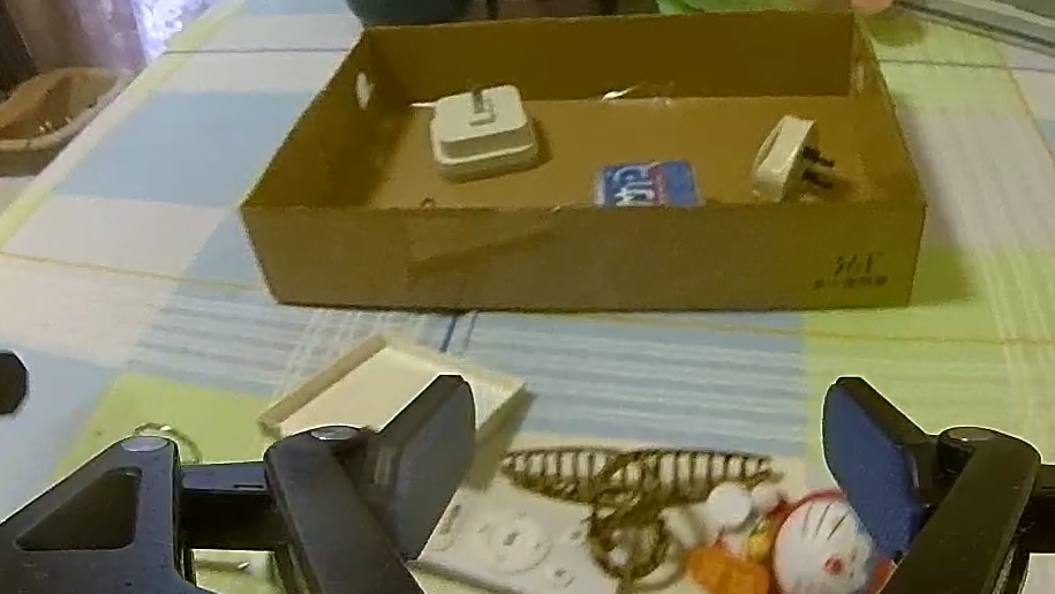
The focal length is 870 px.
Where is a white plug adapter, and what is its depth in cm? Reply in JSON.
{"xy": [485, 136], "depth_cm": 51.2}
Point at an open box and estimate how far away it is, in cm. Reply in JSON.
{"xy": [583, 272], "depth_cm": 40.7}
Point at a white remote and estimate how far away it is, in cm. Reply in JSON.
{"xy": [526, 555], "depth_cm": 29.7}
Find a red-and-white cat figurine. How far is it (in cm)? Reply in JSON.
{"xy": [820, 555], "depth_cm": 26.0}
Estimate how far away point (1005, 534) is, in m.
0.07
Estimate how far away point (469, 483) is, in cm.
33.9
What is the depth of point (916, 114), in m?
0.56
